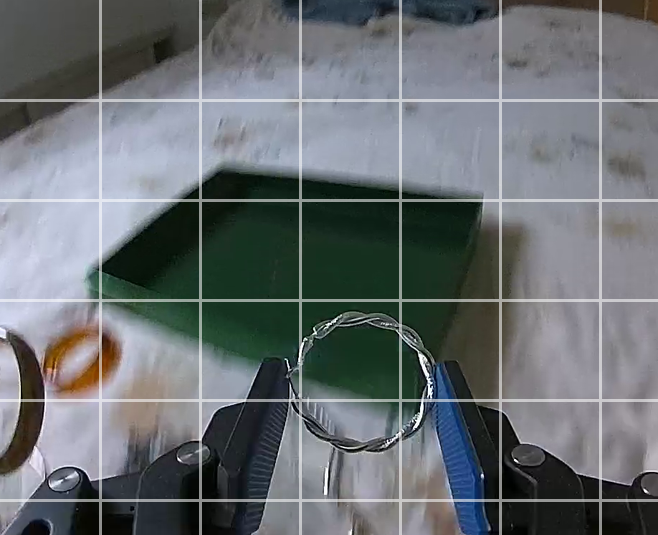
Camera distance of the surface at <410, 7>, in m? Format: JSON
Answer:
{"value_m": 1.259}
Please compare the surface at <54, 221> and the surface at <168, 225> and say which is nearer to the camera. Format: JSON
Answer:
{"value": "surface at <168, 225>"}
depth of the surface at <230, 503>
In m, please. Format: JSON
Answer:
{"value_m": 0.067}
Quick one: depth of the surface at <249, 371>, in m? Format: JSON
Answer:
{"value_m": 0.298}
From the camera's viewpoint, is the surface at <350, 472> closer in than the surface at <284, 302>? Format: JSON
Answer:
{"value": true}
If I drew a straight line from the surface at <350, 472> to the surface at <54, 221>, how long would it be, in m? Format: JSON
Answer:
{"value_m": 0.515}
